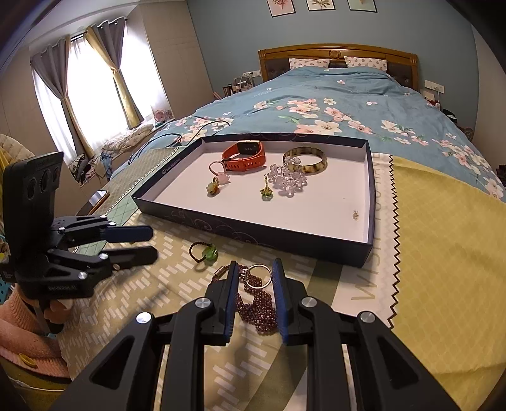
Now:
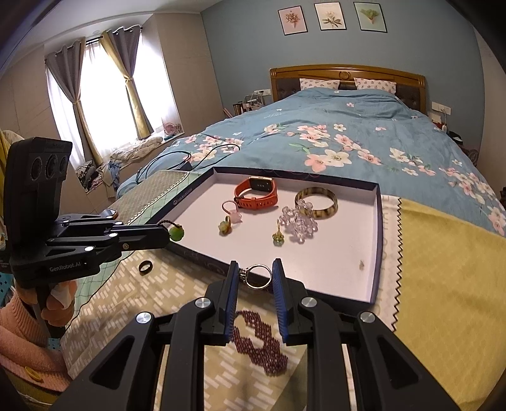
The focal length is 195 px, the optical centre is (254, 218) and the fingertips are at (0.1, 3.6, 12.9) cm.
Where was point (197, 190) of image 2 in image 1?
[186, 160]
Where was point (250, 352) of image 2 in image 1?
[240, 308]
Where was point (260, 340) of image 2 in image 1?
[250, 295]
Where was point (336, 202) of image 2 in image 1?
[326, 159]
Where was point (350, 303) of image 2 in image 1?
[346, 245]
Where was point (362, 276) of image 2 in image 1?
[357, 225]
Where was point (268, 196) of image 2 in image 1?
[256, 155]
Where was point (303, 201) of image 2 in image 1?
[290, 158]
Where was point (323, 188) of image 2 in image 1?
[312, 147]
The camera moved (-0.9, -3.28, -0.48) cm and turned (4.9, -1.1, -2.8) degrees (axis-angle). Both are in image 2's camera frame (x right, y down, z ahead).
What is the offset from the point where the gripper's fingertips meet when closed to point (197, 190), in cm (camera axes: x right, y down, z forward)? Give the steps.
Same point in image 1: (186, 160)
Lens distortion: too large to triangulate
Estimated depth ~ 34.5 cm
Right of the camera ~ -10.4 cm
Down from the camera ~ -5.2 cm
From the fingertips = (right, down, depth) - fingertips = (-10.4, -5.2, 34.5) - (0.1, 3.6, 12.9) = (-10.5, -8.8, 21.6) cm
Between the fingers? no
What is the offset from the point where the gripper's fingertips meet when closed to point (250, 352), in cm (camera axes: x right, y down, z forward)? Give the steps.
Same point in image 1: (240, 308)
Lens distortion: too large to triangulate
Estimated depth ~ 13.7 cm
Right of the camera ~ -0.3 cm
Down from the camera ~ 11.3 cm
From the fingertips = (right, down, depth) - fingertips = (-0.3, 11.3, 13.7) - (0.1, 3.6, 12.9) = (-0.4, 7.7, 0.8) cm
Between the fingers? no
